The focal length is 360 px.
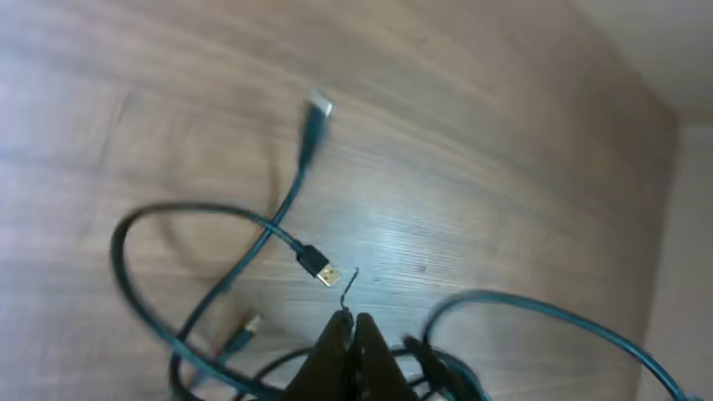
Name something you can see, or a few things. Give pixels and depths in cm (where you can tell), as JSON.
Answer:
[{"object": "USB plug", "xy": [324, 273], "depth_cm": 29.0}, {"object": "whitish plug", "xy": [318, 107], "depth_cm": 27.7}, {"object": "thin strand", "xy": [349, 285]}]

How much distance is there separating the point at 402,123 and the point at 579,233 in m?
0.367

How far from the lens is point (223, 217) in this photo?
0.244 m

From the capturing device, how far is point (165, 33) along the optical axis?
216 mm

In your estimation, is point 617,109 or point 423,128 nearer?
point 423,128

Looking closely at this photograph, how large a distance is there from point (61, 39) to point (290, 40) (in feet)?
0.435

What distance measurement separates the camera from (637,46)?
54.6 centimetres

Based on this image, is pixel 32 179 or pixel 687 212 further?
pixel 687 212

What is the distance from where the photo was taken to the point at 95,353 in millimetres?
209

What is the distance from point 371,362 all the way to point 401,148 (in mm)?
274

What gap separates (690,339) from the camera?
2.230 feet

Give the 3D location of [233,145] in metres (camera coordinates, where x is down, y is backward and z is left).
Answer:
(-0.038, -0.244, 0.084)

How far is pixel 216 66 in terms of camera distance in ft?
0.768

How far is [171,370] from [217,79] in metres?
0.192

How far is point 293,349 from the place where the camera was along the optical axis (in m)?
0.281

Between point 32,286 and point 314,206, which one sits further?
point 314,206

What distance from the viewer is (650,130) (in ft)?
2.109

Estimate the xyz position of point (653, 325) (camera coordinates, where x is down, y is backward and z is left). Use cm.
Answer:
(25.1, -72.3, -59.9)
